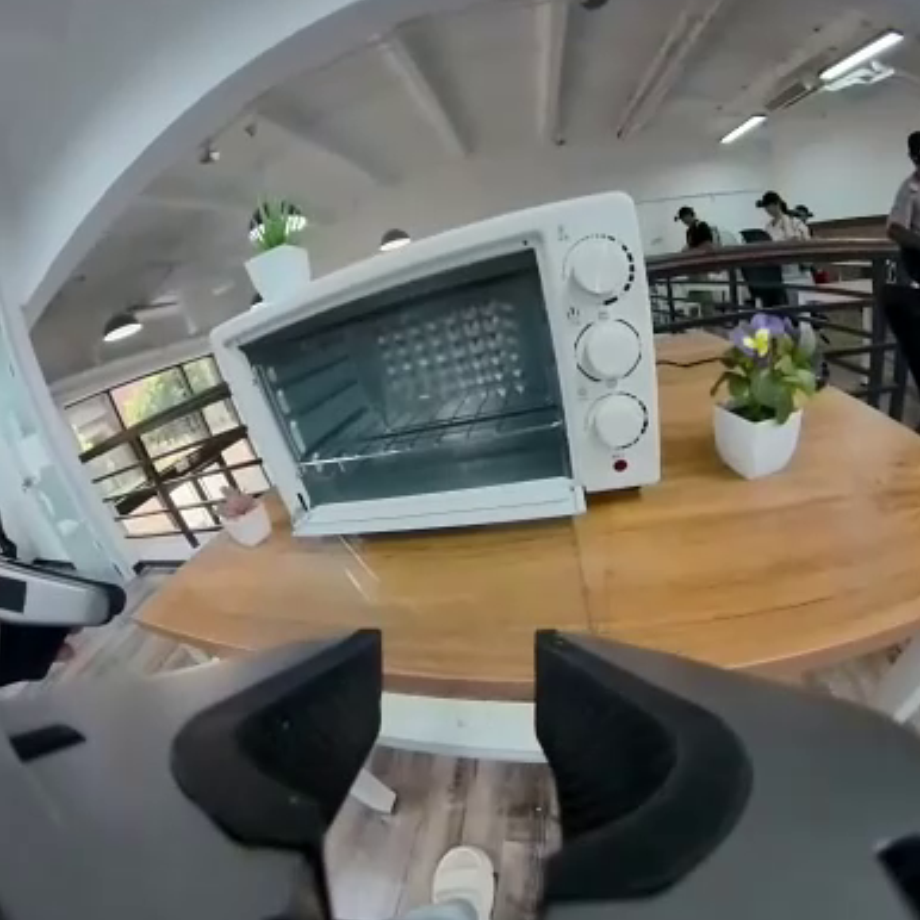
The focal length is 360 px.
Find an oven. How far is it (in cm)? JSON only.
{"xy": [437, 389], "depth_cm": 57.6}
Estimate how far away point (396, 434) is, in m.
0.58
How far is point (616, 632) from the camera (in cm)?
21.4
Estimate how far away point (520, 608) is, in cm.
25.7
